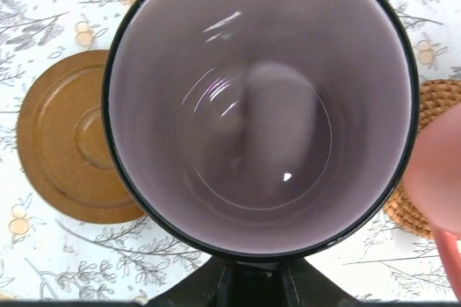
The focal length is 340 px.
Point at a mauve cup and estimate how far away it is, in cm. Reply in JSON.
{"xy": [261, 105], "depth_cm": 14.4}
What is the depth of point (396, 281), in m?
0.232
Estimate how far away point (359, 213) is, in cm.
9.6
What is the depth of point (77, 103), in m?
0.212
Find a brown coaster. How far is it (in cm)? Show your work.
Pixel: (64, 155)
Opposite edges: (55, 65), (89, 221)
Span in pixels = sqrt((89 - 55)^2 + (221 - 65)^2) = 160 px
Real span ≈ 10.0 cm
Depth = focal length * real span / span in pixels = 340 * 10.0 / 160 = 21.2 cm
